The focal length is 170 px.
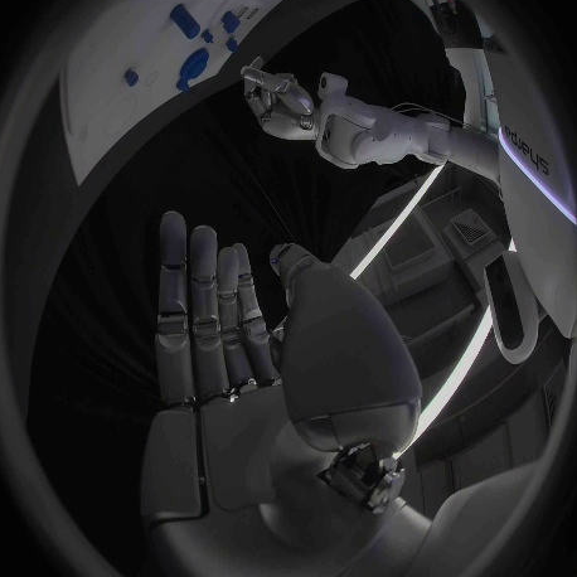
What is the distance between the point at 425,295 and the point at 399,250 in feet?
1.973

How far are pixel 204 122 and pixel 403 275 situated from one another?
7.623ft

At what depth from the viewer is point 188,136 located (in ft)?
1.098

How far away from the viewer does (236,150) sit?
464 mm

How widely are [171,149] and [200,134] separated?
9.3 cm

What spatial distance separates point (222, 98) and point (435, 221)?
9.233ft

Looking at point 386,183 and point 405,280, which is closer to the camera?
point 386,183

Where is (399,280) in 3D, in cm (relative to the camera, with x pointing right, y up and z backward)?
(142.6, 7.8, -191.3)

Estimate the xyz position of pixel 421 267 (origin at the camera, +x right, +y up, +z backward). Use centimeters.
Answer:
(170.8, 20.5, -179.8)

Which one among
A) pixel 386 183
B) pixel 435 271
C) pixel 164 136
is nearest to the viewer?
pixel 164 136

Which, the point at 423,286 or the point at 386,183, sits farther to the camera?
the point at 423,286

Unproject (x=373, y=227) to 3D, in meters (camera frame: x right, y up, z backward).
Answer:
(1.338, 0.763, -2.421)

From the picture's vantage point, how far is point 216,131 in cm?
39.1

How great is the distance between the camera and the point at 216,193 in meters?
0.470

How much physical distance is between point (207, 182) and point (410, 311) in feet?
7.745

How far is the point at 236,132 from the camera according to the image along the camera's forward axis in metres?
0.437

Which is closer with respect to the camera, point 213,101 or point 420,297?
point 213,101

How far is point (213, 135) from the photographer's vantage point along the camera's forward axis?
38.9 centimetres

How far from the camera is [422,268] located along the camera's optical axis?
70.33 inches

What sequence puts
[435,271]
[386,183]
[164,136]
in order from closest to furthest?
[164,136], [386,183], [435,271]

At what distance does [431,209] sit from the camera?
77.39 inches

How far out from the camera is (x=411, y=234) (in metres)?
2.010

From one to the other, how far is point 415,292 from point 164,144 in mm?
2593
